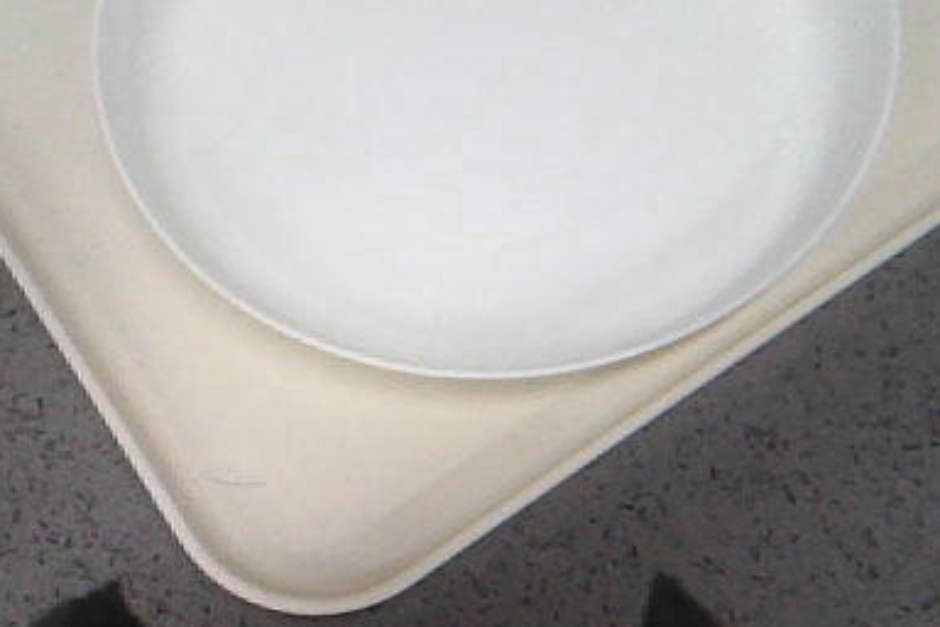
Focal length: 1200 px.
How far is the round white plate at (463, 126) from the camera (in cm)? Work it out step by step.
Physical span: about 17.4 cm
Edges: (106, 128), (882, 128)
Apparent span = 882 - 106 = 776 px
Depth = focal length * physical span / apparent span = 1200 * 17.4 / 776 = 26.9 cm
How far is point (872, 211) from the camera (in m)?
0.27
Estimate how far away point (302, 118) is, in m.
0.29
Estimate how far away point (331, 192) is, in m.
0.28
